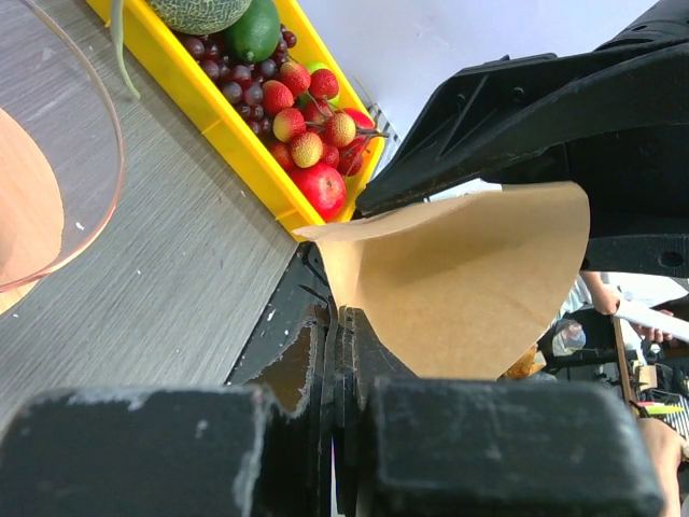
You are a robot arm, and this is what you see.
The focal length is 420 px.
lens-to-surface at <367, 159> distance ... 595 mm
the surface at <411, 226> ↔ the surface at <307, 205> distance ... 319 mm
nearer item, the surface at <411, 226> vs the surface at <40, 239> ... the surface at <411, 226>
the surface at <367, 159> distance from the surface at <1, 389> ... 469 mm
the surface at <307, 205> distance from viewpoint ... 467 mm
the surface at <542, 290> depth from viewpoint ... 158 mm
